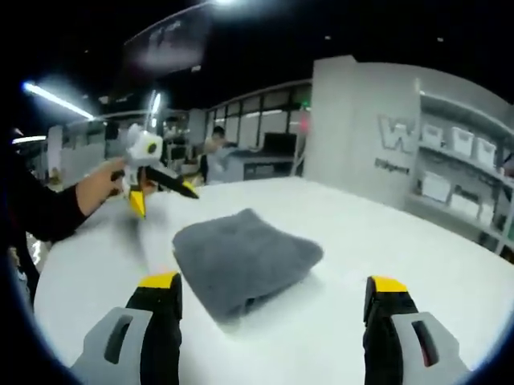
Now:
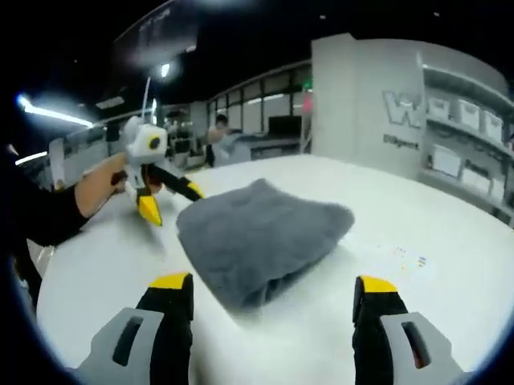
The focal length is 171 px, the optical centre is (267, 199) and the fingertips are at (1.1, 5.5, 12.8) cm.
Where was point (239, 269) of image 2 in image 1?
[223, 289]
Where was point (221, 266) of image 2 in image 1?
[209, 283]
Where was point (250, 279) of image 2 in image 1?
[231, 296]
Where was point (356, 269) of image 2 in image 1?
[324, 296]
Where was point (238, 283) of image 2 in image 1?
[222, 298]
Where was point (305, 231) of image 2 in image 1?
[279, 262]
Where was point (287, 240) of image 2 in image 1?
[264, 265]
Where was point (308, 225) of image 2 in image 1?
[283, 257]
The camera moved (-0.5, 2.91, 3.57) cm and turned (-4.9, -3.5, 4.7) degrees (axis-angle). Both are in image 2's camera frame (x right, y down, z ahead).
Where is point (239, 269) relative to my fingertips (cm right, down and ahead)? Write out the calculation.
Same point in image 1: (223, 289)
Lens distortion: too large to triangulate
Depth ≈ 14.8 cm
Right of the camera ≈ -2.6 cm
Down from the camera ≈ 6.6 cm
Offset = (right, down, depth) - fingertips = (-2.6, 6.6, 14.8) - (1.1, 5.5, 12.8) = (-3.7, 1.1, 2.0) cm
Between the fingers? no
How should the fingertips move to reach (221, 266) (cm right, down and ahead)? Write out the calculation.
Same point in image 1: (209, 283)
Lens distortion: too large to triangulate
Depth ≈ 15.3 cm
Right of the camera ≈ -4.5 cm
Down from the camera ≈ 6.6 cm
Offset = (right, down, depth) - fingertips = (-4.5, 6.6, 15.3) - (1.1, 5.5, 12.8) = (-5.6, 1.1, 2.5) cm
Between the fingers? no
